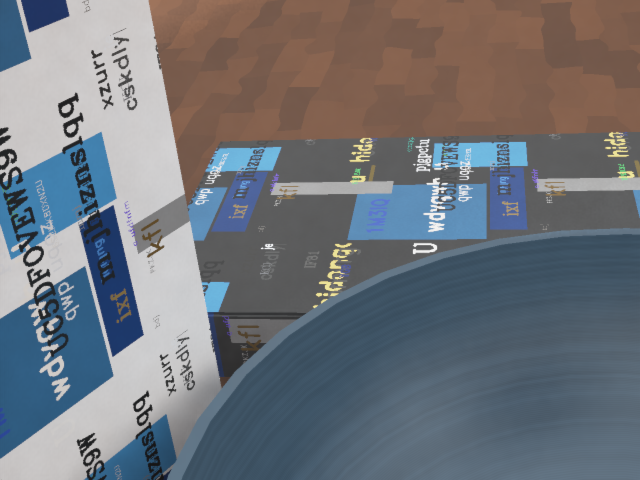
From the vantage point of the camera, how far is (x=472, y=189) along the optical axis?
0.370 meters

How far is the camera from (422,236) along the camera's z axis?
34.6 centimetres

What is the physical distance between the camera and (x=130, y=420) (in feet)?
0.716

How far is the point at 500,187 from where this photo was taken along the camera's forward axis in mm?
370

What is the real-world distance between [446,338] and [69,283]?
0.363 feet

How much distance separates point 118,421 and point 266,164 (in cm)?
20.2

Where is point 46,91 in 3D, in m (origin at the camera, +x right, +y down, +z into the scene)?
(-0.049, -0.026, 0.178)

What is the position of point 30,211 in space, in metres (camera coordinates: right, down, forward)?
(-0.053, -0.005, 0.182)

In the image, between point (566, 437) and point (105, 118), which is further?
point (566, 437)

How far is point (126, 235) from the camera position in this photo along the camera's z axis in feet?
0.665

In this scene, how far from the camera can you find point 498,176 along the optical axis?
377 mm

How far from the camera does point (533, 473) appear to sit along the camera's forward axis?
264 millimetres

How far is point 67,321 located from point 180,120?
32.6cm

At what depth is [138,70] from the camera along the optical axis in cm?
19.4

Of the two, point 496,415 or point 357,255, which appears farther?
point 357,255

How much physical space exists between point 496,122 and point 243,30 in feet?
0.685

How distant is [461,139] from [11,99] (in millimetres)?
259

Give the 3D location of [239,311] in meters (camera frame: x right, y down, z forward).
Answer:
(-0.026, 0.023, 0.318)

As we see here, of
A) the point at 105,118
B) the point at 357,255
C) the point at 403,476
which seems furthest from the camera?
the point at 357,255

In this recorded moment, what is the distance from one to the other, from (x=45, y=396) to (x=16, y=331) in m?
0.017

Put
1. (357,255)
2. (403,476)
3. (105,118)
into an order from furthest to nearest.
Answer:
(357,255) > (403,476) > (105,118)

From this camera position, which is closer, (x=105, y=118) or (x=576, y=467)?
(x=105, y=118)

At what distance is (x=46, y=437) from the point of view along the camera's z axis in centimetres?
20.0
